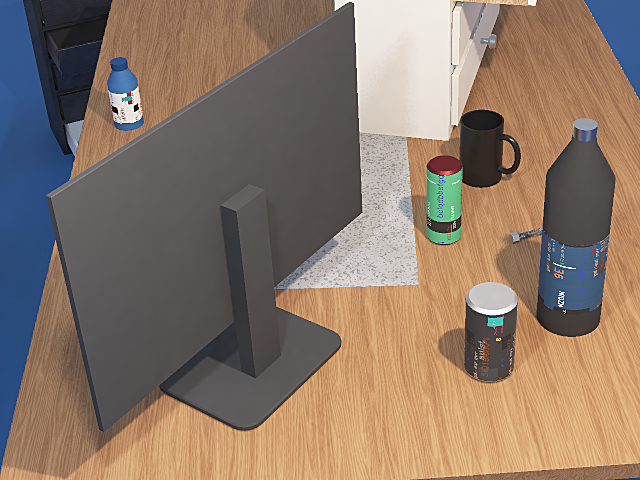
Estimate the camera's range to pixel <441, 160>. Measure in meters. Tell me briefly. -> The range from the camera to pixel <441, 160> is 1.74m.
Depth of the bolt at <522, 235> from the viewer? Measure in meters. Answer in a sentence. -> In this image, the depth of the bolt at <522, 235> is roughly 1.79m.
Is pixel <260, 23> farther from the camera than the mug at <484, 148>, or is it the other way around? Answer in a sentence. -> In terms of distance to the camera, between pixel <260, 23> and the mug at <484, 148> the larger belongs to pixel <260, 23>.
